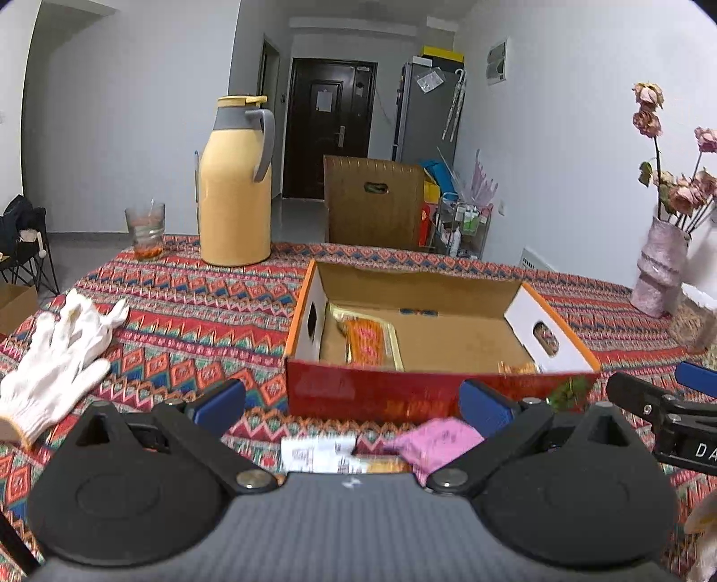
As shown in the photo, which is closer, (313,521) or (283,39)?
(313,521)

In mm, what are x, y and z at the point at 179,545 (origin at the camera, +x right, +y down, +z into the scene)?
(-27, 38, 36)

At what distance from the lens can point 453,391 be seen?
277 millimetres

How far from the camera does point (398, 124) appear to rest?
2761mm

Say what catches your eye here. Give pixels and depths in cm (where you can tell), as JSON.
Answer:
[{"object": "tall yellow thermos", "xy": [235, 188], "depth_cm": 52.3}, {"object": "open cardboard box", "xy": [442, 394], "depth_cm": 27.8}, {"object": "white labelled packet", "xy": [316, 455], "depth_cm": 24.0}, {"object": "pink packet", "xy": [437, 440], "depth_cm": 24.8}, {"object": "glass", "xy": [146, 231]}]

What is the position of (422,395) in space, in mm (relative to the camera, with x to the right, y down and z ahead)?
(60, 84, 278)

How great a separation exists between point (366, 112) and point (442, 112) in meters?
1.924

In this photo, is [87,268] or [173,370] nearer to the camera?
[173,370]

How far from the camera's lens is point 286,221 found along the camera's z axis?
3.600 metres

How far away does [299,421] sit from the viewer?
291mm

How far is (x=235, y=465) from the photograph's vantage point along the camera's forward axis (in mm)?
63

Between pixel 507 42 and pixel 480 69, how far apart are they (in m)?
0.535

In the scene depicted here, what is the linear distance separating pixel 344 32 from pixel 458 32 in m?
1.806

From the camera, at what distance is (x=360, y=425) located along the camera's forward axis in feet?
0.966

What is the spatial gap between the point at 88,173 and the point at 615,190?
12.820 ft

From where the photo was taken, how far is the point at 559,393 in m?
0.286

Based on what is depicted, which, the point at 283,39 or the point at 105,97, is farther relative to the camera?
the point at 283,39

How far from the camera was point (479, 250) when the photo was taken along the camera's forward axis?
2.120 m
